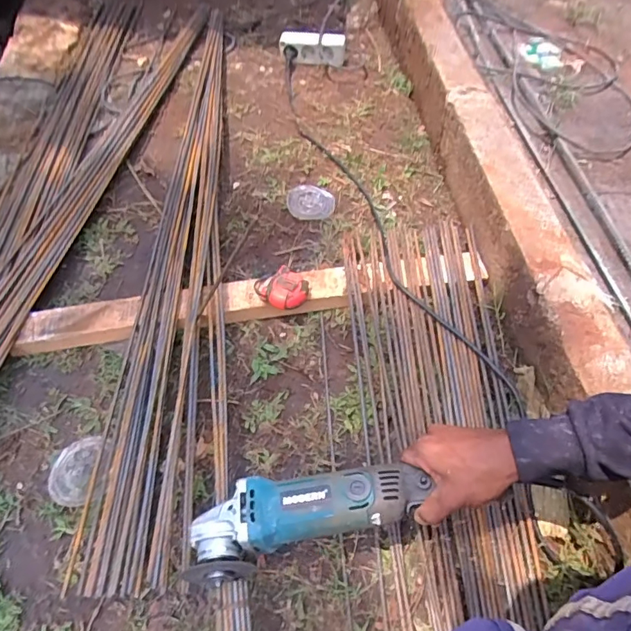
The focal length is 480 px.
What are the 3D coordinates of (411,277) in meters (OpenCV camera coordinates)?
(0.149, -0.058, 0.739)

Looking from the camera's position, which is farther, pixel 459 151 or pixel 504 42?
pixel 504 42

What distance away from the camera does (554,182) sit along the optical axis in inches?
34.30

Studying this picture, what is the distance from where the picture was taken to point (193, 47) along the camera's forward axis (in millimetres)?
1162

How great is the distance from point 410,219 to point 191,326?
1.439ft

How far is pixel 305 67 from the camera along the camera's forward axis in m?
1.13

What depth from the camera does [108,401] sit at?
2.231ft

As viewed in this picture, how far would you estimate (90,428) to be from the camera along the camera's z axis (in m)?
0.66

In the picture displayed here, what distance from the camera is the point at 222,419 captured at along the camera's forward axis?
1.938ft

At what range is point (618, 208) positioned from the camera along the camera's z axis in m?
0.85

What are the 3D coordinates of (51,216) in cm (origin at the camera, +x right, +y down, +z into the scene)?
(-47.6, -17.8, 85.7)

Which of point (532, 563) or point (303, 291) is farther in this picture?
point (303, 291)

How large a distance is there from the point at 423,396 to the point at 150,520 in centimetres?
37.9

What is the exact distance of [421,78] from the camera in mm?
982

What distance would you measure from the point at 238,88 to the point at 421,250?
644 millimetres

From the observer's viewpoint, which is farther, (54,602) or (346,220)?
(346,220)

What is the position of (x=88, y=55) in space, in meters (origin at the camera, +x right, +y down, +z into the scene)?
(-0.560, -0.641, 1.172)

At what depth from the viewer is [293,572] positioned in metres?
0.55

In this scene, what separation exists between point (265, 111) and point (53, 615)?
963 millimetres

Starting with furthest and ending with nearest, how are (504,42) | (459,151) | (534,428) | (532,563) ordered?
1. (504,42)
2. (459,151)
3. (532,563)
4. (534,428)

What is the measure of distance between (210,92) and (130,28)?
411 millimetres

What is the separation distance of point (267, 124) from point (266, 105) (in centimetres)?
6.4

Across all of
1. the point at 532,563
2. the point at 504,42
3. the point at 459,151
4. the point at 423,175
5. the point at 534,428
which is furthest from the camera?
the point at 504,42
